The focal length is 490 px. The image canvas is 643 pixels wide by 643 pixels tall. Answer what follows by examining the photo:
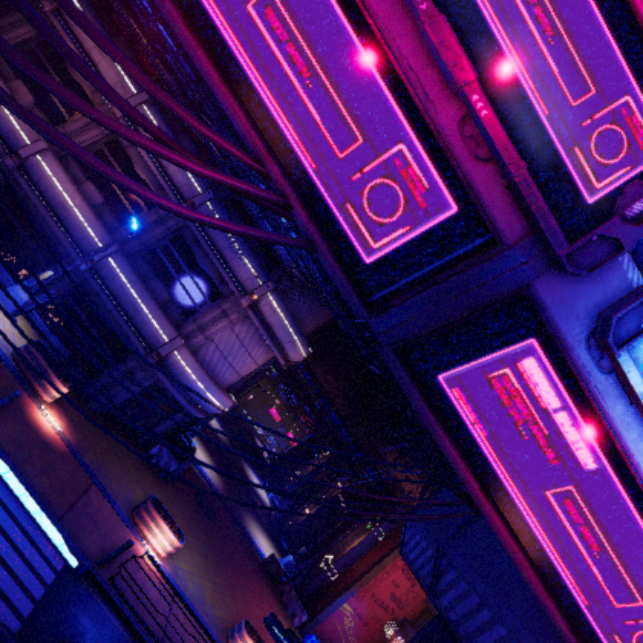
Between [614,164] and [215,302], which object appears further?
[215,302]

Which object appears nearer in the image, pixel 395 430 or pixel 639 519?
pixel 639 519

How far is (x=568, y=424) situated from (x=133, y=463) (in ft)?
74.1

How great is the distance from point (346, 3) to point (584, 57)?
5.95 feet

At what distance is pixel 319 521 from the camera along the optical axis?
1627 inches

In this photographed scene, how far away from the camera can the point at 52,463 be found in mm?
17207

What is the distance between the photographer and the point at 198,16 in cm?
422

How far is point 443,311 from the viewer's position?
414 centimetres

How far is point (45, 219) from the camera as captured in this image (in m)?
22.6

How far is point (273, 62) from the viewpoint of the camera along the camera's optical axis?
4.06m

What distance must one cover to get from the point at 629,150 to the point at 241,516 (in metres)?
35.6

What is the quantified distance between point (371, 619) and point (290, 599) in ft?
17.1

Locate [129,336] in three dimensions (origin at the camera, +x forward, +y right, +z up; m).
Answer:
(22.44, -8.11, -0.54)

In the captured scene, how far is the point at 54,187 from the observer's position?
2154 cm

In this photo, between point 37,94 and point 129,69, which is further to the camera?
point 37,94

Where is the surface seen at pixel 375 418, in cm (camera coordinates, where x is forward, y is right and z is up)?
(3030, 349, -590)

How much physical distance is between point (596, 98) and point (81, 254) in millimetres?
22429

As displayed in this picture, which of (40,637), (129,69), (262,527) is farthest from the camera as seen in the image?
(262,527)

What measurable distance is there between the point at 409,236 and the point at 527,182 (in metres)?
1.10

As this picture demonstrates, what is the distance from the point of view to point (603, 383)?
3789 mm

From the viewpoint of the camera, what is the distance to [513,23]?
3.26 m

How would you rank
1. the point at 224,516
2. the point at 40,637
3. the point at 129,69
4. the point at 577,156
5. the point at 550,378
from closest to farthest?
the point at 577,156
the point at 550,378
the point at 129,69
the point at 40,637
the point at 224,516

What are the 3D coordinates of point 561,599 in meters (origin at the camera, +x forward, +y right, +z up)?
(4.89, 2.46, -2.83)
